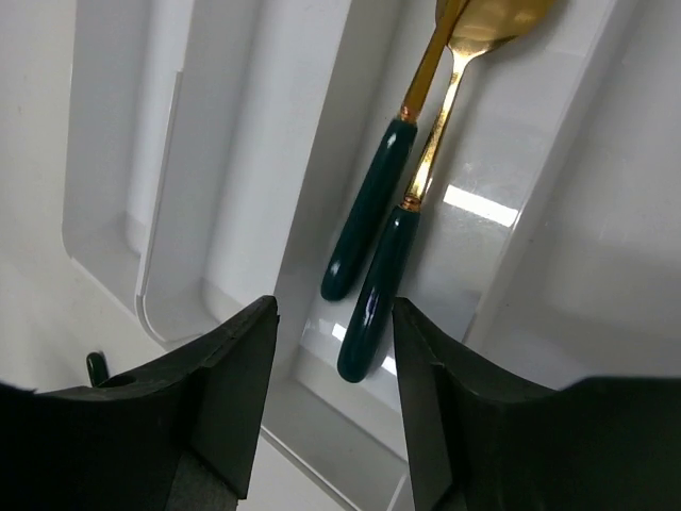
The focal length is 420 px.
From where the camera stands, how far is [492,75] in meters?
0.147

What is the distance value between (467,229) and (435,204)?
0.016 meters

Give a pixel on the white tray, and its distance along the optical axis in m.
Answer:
[255,137], 0.216 m

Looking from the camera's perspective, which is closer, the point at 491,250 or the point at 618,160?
the point at 618,160

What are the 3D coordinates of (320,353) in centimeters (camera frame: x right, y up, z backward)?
(-1.4, -5.0, -20.6)

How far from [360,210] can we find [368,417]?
9.8 cm

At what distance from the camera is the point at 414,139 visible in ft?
0.535

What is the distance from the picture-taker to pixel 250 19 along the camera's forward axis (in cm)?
20.5

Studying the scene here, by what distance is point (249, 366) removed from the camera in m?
0.109

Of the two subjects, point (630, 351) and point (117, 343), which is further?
point (117, 343)

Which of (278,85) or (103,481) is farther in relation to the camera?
(278,85)

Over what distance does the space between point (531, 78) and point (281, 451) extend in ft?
0.573

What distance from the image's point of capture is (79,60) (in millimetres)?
242

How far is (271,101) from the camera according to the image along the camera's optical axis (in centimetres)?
20.8

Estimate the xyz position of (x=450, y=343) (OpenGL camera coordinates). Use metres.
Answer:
(0.024, -0.022, -0.099)

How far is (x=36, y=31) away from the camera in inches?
14.05

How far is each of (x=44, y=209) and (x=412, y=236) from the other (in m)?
0.389

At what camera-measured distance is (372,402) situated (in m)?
0.193
